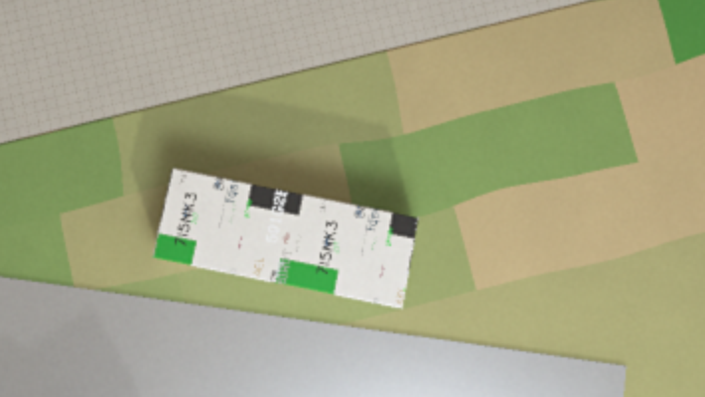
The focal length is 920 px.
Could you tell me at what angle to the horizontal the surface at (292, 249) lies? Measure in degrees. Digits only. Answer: 0
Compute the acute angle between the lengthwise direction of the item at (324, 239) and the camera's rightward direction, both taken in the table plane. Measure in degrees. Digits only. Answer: 11
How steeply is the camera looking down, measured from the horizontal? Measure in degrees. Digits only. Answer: 85
